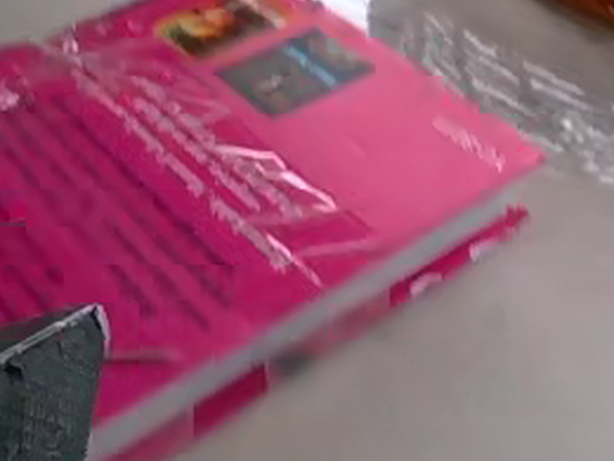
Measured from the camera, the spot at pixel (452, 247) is 23.0 centimeters away.
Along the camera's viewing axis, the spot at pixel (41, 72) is 26.0 centimeters out.
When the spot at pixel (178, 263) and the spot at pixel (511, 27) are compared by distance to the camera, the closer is the spot at pixel (178, 263).
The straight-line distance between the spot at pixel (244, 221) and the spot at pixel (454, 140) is 6.3 centimeters.
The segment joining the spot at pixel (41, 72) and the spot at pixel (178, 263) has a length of 8.4 centimeters.
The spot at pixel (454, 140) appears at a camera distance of 24.4 centimeters.
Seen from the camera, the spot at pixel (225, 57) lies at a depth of 26.7 centimeters.
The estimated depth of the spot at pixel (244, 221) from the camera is 21.9 centimeters.
